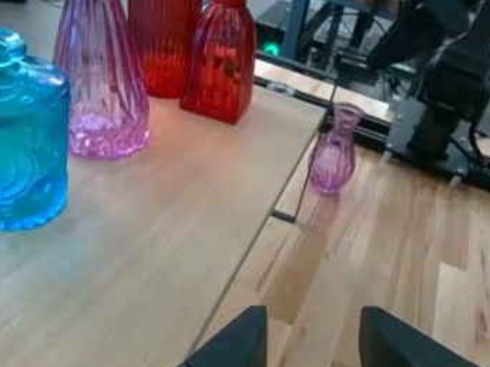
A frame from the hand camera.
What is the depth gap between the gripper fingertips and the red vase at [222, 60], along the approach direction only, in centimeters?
29.5 centimeters
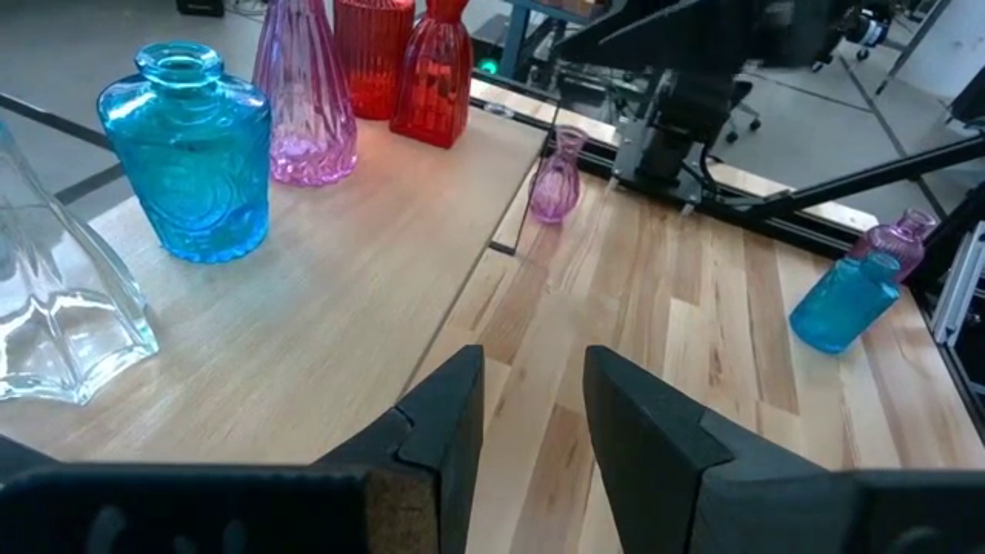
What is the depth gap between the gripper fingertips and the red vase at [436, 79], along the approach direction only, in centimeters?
29.5 centimeters
